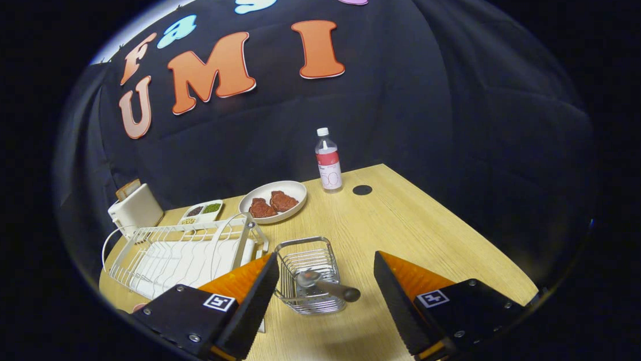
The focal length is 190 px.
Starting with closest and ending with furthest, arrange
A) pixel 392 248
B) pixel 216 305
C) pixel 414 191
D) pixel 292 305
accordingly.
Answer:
pixel 216 305
pixel 292 305
pixel 392 248
pixel 414 191

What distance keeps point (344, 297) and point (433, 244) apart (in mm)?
235

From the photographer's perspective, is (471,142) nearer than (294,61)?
No

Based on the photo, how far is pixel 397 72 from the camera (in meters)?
0.544

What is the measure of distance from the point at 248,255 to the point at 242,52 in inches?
27.06

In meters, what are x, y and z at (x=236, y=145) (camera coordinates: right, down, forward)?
(-0.292, -0.139, 0.602)

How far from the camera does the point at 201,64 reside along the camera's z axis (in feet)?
1.426

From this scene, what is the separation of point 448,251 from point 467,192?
60.6cm

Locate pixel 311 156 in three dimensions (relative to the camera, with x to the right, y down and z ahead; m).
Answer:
(-0.034, -0.096, 0.659)

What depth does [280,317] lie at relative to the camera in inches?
7.42

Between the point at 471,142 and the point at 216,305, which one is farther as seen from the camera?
the point at 471,142

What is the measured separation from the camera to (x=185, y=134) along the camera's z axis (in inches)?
21.49

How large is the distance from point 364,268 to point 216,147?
2.050 ft

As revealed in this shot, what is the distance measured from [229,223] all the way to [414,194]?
0.411 meters

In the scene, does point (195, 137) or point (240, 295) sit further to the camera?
point (195, 137)

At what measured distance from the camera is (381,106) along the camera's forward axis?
613mm

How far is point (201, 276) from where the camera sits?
0.260 metres

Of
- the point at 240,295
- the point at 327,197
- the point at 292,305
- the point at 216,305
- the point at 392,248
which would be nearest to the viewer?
the point at 216,305

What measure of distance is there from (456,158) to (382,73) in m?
0.502

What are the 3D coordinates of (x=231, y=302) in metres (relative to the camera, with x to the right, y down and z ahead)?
(-0.045, 0.069, 0.066)

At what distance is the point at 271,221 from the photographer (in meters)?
0.411

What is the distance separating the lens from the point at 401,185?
0.457 m

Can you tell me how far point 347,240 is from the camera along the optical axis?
0.329 metres
